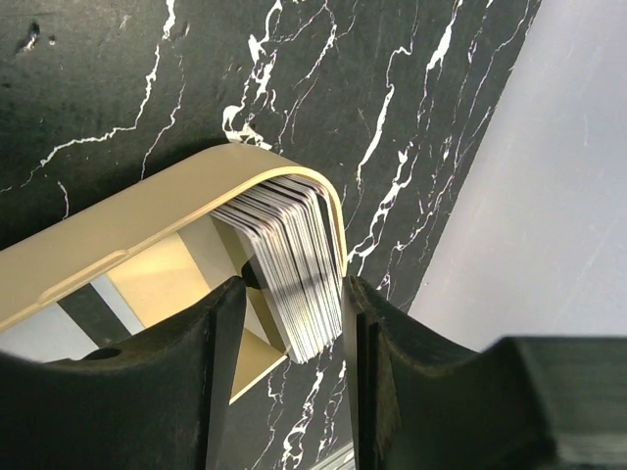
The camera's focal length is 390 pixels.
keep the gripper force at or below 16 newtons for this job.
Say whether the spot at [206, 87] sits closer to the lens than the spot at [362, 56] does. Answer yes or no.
Yes
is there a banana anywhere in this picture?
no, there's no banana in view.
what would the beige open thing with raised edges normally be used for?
holding or storing things
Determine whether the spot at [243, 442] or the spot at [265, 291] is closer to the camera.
The spot at [265, 291]
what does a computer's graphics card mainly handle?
rendering images and video
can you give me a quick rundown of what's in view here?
a beige, round-ended container sits on a dark surface with white marble-like veins. inside it is a bunch of thin, silvery white layers pressed together, plus some flat pale and dark areas. two dark gripper fingers reach in from the bottom, and there's a plain pale area on the right.
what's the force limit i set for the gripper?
16 newtons
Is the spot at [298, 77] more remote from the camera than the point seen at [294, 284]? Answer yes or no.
Yes
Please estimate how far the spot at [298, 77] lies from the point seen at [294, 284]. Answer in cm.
9.5 cm
